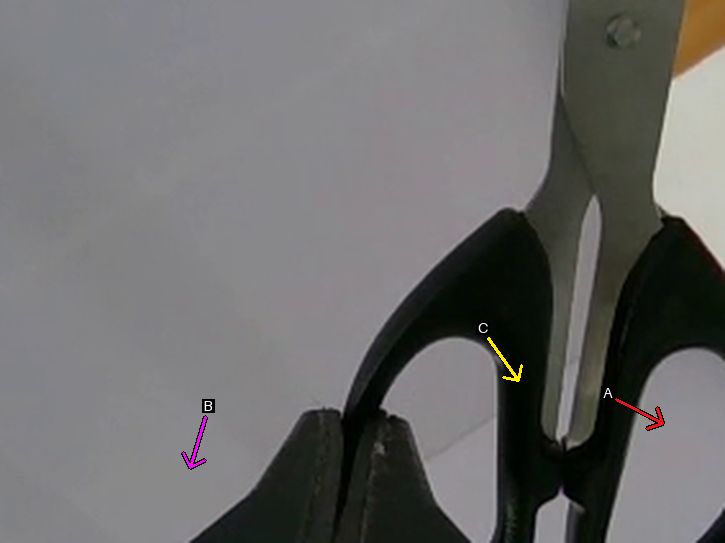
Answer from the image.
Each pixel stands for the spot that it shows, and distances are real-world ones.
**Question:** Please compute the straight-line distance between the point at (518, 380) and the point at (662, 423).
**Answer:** 713 millimetres

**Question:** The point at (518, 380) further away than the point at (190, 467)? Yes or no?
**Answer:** no

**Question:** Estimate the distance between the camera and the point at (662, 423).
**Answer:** 810 millimetres

